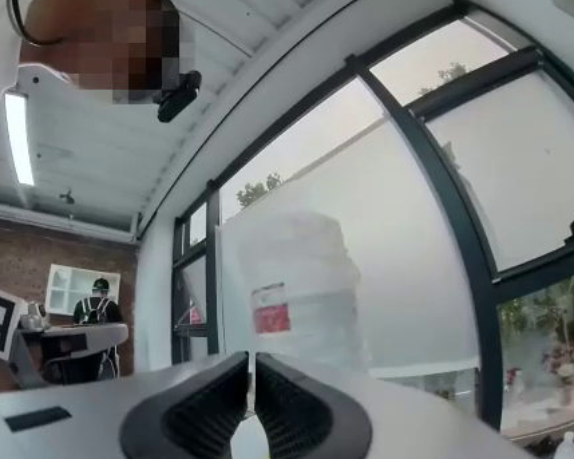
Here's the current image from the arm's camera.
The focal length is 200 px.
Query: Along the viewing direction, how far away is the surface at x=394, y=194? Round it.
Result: 36 inches.
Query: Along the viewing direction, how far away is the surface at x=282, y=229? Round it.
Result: 17 inches.
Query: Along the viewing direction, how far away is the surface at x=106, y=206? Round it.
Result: 93 inches.
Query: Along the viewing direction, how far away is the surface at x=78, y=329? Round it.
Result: 5 inches.
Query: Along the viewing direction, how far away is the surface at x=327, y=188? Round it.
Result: 47 inches.
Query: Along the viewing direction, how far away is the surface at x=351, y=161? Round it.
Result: 44 inches.
